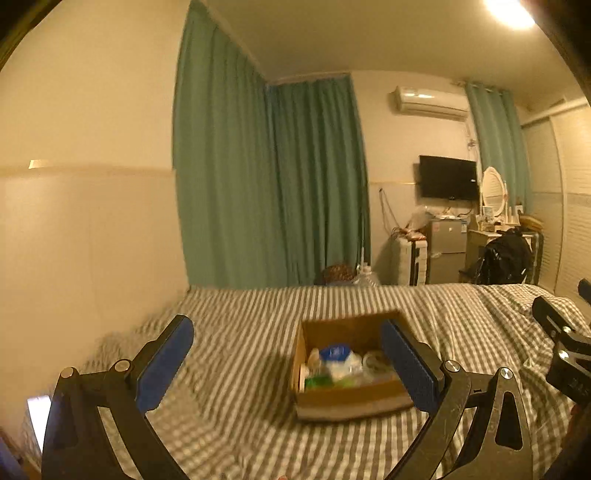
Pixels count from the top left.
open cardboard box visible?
yep
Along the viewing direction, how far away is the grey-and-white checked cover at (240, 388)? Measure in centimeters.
38.7 cm
